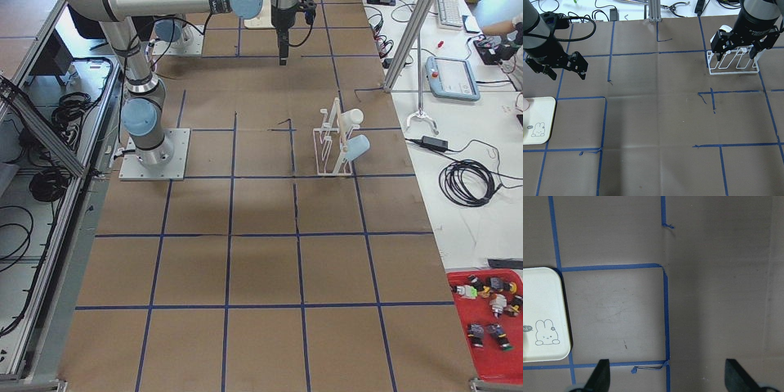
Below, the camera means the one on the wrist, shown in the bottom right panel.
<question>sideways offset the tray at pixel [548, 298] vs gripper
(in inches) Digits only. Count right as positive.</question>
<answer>-10.2</answer>
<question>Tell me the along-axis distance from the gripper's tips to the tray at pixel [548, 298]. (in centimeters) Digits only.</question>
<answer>27.9</answer>
